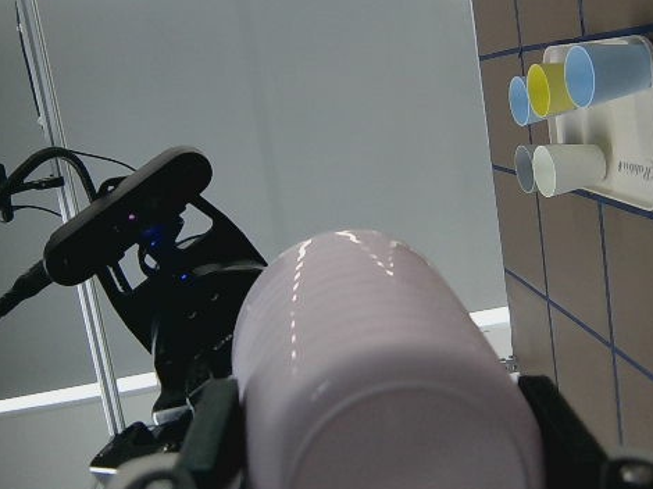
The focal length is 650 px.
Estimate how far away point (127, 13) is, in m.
2.109
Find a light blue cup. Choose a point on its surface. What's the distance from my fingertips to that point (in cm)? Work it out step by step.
Where the fingertips would meet: pixel (378, 409), depth ≈ 16.0 cm
Light blue cup: pixel (603, 72), depth ≈ 75.5 cm
Ahead = object depth − fingertip depth = 75.5 − 16.0 = 59.5 cm
Right of the fingertips ≈ 30.7 cm
Down from the fingertips ≈ -17.9 cm
Straight-line distance = √(ahead² + right² + down²) = √(59.5² + 30.7² + (-17.9)²) = 69.3 cm
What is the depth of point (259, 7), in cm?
212.6
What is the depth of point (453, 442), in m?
0.113
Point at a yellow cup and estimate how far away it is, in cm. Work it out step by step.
Location: (545, 79)
Opposite edges: (541, 64), (555, 113)
Size in the image = √((555 − 541)² + (113 − 64)²) = 51 px
True size ≈ 6.9 cm
Depth = focal length × true size ÷ size in the image = 650 × 6.9 ÷ 51 = 87.9 cm
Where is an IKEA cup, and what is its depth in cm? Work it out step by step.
Location: (567, 168)
Opposite edges: (533, 174), (603, 156)
Size in the image = √((603 − 533)² + (174 − 156)²) = 72 px
True size ≈ 10.0 cm
Depth = focal length × true size ÷ size in the image = 650 × 10.0 ÷ 72 = 90.3 cm
